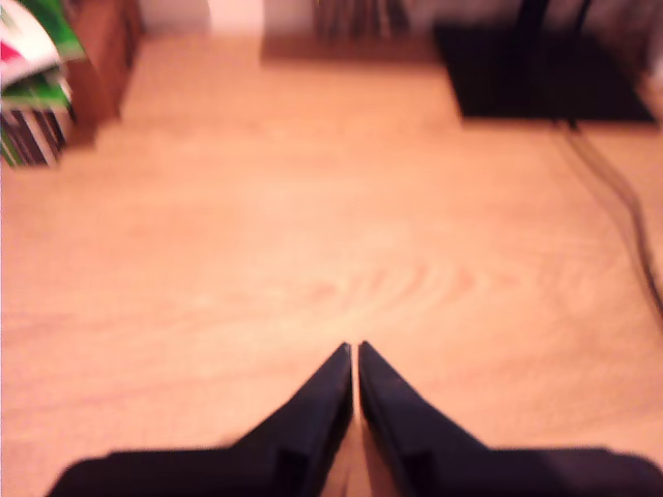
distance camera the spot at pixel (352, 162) 37.2 cm
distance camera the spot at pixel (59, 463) 22.0 cm
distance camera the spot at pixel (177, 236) 31.2 cm
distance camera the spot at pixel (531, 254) 32.1 cm
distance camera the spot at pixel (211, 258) 30.2 cm
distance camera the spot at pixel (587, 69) 47.7 cm
